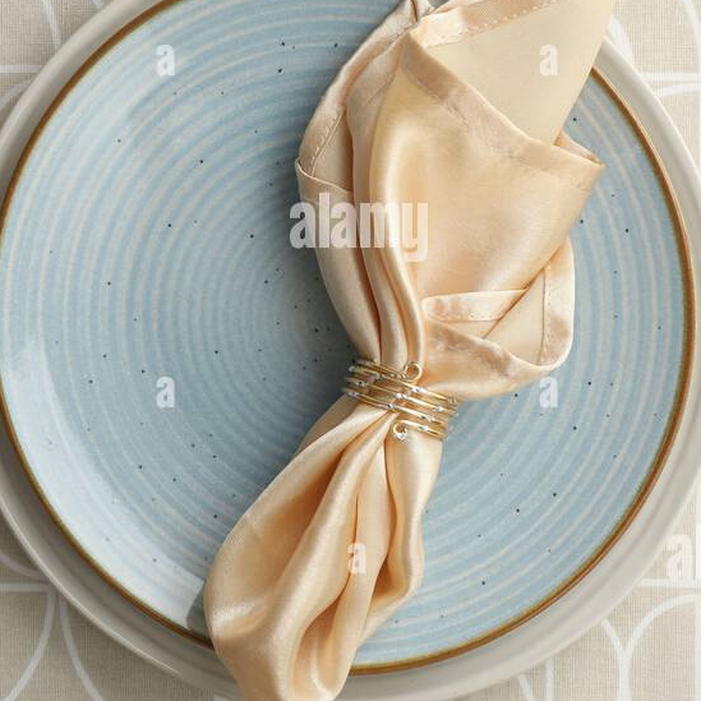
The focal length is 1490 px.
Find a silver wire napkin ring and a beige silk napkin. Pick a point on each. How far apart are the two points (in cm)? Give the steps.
Silver wire napkin ring: pixel (402, 399), depth ≈ 40.4 cm
Beige silk napkin: pixel (418, 295), depth ≈ 40.2 cm
Gap in the image plane ≈ 2.8 cm
Depth gap = 40.4 - 40.2 = 0.2 cm
Total distance = √(gap in the image plane² + depth gap²) = √(2.8² + 0.2²) = 2.8 cm
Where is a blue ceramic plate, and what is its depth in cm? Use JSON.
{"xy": [258, 339], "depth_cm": 42.9}
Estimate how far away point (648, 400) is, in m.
0.42
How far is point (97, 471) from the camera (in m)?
0.42
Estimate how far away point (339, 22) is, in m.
0.42
